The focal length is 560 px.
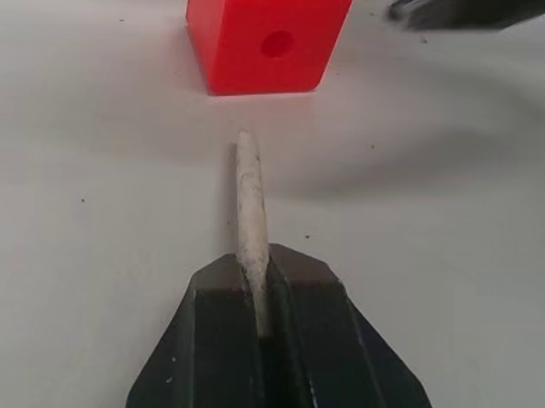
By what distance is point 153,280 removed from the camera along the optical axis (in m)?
0.10

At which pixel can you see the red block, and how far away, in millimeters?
[264,6], 122 millimeters

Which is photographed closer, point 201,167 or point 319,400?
point 319,400

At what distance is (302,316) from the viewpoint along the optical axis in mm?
72

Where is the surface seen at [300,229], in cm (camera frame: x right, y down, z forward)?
(0.6, 0.5, 12.0)

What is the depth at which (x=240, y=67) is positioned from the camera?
0.13m

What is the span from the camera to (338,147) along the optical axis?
0.14 meters

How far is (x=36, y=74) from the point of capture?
132 mm

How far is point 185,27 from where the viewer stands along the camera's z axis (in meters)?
0.16

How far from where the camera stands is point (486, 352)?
0.11 m

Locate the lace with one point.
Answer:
(247, 198)

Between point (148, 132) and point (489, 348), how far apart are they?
8.5 cm

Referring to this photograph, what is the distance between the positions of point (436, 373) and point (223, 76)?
0.08 meters

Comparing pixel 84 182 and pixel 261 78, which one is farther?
pixel 261 78

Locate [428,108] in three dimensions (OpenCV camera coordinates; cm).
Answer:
(4.1, -2.6, 15.5)

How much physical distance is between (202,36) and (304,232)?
2.22 inches

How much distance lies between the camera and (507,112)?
0.16 m

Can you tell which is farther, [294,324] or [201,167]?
[201,167]

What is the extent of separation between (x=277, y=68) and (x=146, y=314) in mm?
69
